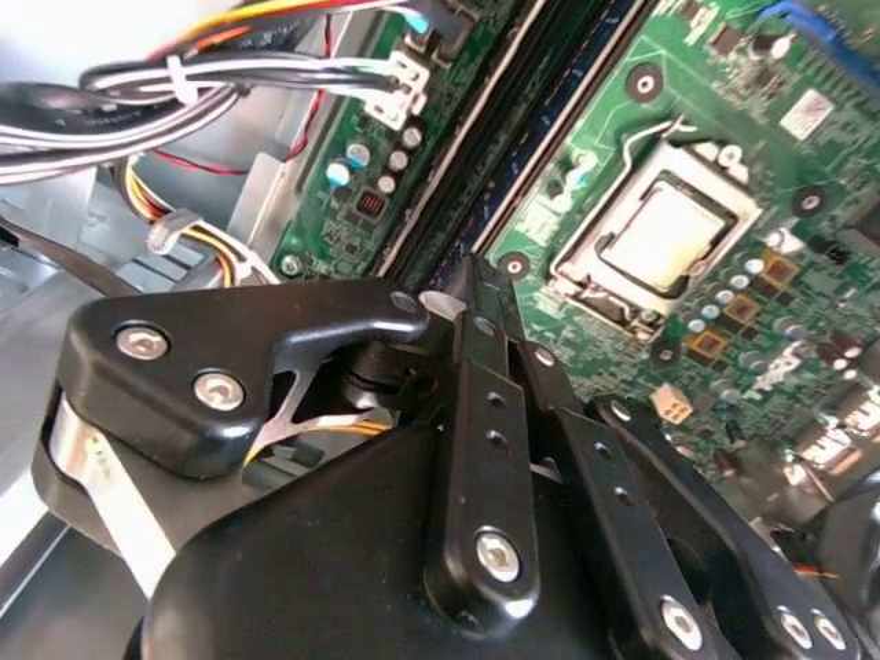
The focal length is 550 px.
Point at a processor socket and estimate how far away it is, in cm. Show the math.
Position in the image: (670, 219)
Edges: (590, 311), (717, 165)
Size in the image = √((717 − 590)² + (311 − 165)²) = 194 px
True size ≈ 6.7 cm
Distance from the camera = focal length × true size ÷ size in the image = 550 × 6.7 ÷ 194 = 19.0 cm
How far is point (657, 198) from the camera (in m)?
0.19
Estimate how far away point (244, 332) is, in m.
0.09
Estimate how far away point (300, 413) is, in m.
0.11
